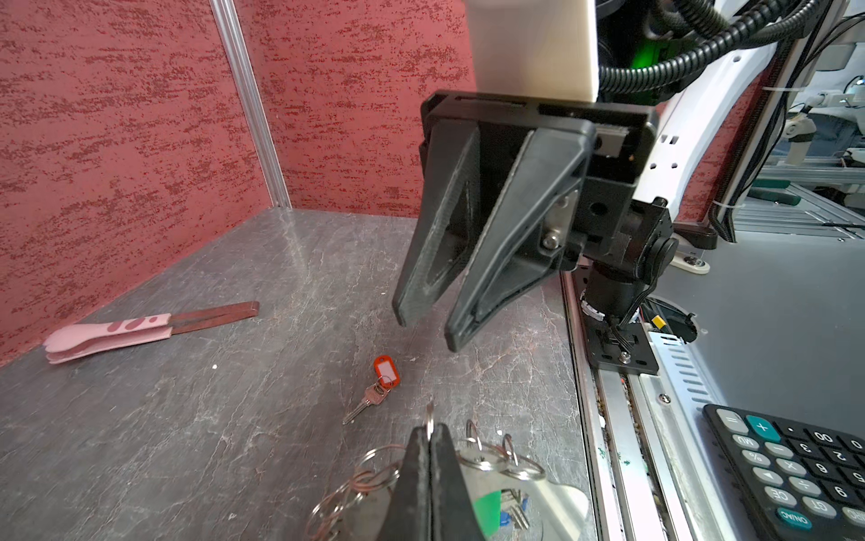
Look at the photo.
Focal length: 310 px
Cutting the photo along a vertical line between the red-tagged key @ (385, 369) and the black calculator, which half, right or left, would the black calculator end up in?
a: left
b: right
b: right
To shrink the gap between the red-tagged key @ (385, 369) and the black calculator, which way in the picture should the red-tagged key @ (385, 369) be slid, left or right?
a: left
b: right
b: right
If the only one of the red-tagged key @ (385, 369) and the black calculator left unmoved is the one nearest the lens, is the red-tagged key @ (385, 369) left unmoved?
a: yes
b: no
b: no
